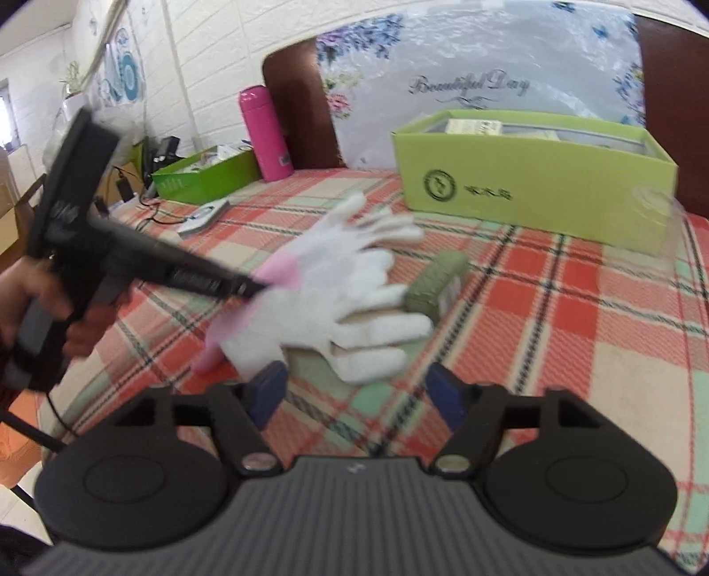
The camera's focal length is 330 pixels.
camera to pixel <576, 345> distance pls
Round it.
17cm
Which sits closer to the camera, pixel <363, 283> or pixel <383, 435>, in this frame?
Pixel <383, 435>
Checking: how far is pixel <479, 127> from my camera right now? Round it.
33cm
